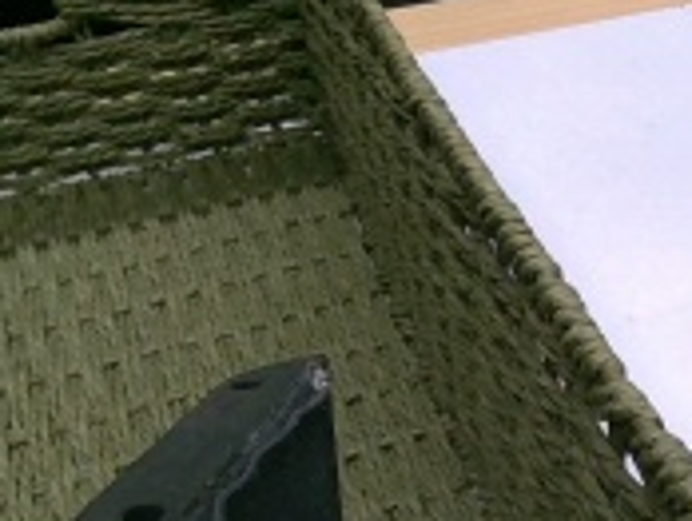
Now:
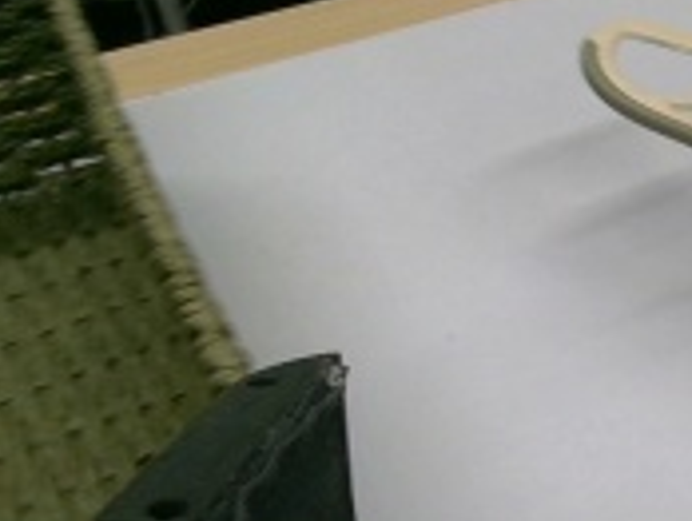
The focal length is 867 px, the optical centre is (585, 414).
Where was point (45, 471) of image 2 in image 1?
hidden
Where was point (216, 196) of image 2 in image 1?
hidden
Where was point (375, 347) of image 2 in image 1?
hidden
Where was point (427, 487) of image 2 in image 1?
hidden
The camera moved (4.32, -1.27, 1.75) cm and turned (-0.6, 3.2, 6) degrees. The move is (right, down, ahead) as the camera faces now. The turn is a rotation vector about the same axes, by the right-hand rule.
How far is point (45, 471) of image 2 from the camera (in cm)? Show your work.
In image 1: hidden, so can't triangulate
Depth ≈ 26.4 cm
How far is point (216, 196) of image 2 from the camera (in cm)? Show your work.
In image 1: hidden, so can't triangulate
Depth ≈ 36.4 cm
